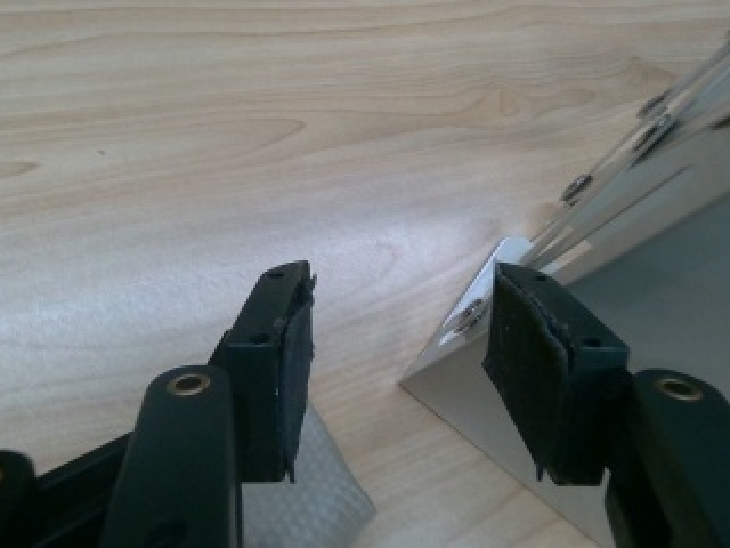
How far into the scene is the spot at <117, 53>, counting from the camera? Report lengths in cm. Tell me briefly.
I'd say 19.1 cm.

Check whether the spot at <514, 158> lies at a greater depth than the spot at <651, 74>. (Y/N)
N.

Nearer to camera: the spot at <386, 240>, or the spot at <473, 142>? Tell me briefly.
The spot at <386, 240>, by the look of it.

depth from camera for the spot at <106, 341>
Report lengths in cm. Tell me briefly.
It's about 15.1 cm away.

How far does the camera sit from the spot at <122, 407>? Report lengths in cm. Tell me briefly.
The depth is 14.6 cm.

